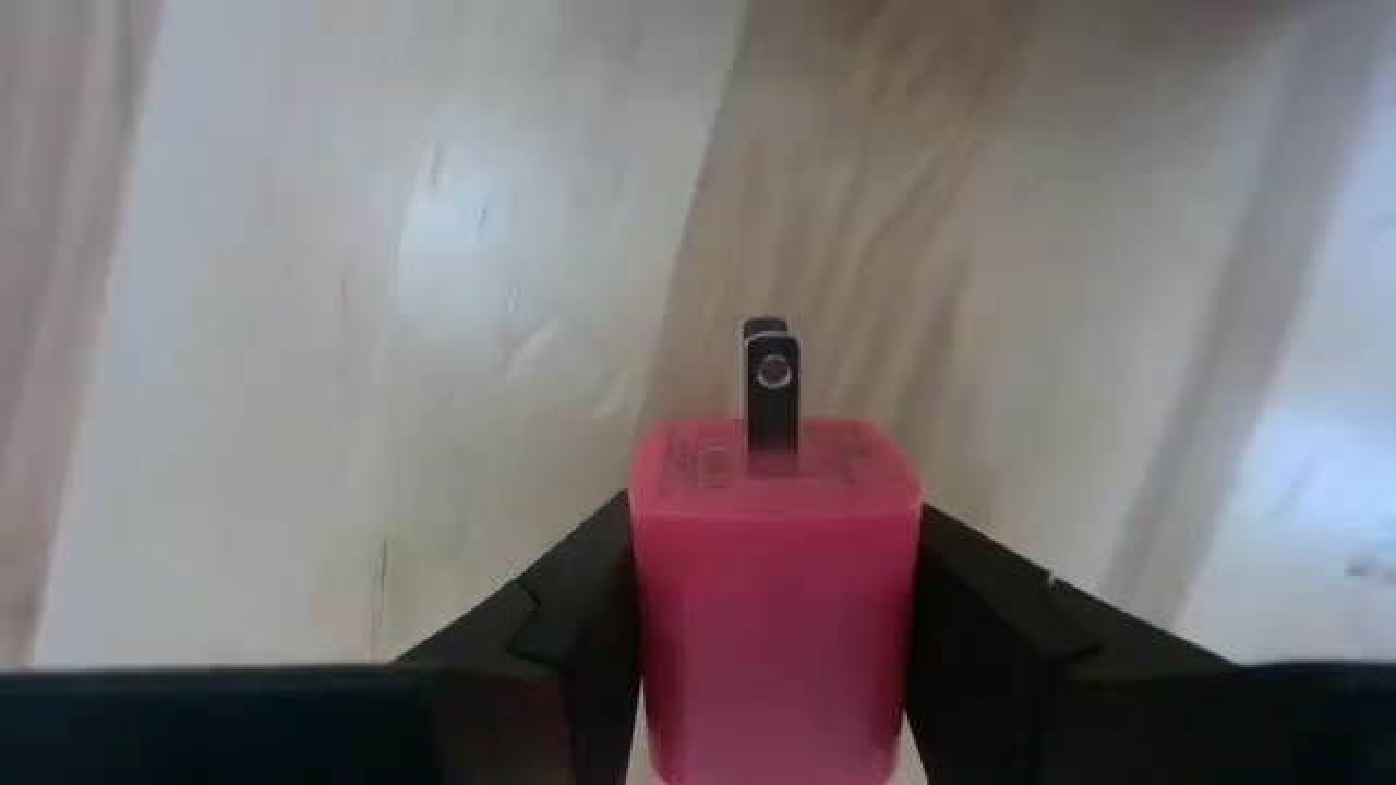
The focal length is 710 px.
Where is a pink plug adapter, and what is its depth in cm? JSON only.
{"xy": [773, 493], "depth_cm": 8.3}
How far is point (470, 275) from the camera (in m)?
0.120
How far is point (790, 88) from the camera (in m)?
0.119
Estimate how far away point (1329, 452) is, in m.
0.133
